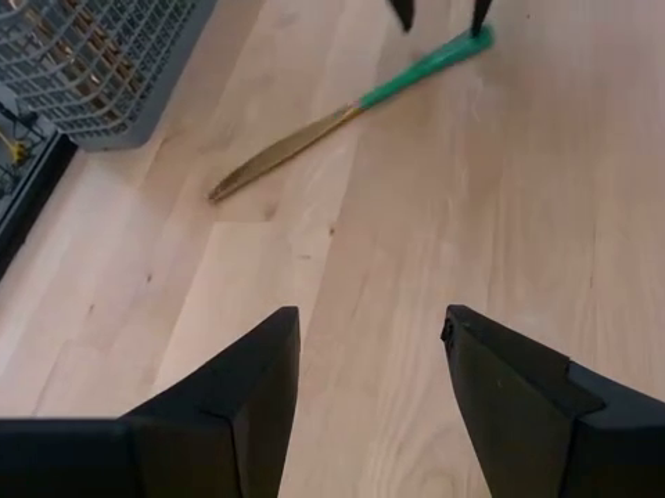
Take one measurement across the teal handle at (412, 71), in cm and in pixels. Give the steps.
Real span ≈ 10.0 cm
Endpoints: (360, 98), (492, 31)
Apparent span = √((492 − 360)² + (98 − 31)²) = 148 px
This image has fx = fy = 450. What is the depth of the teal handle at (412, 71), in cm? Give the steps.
Distance from the camera = focal length × real span ÷ apparent span = 450 × 10.0 ÷ 148 = 30.4 cm
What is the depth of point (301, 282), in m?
0.270
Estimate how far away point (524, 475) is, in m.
0.071
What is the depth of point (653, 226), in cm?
21.2
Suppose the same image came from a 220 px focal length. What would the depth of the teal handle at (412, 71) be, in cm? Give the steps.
Distance from the camera = focal length × real span ÷ apparent span = 220 × 10.0 ÷ 148 = 14.9 cm
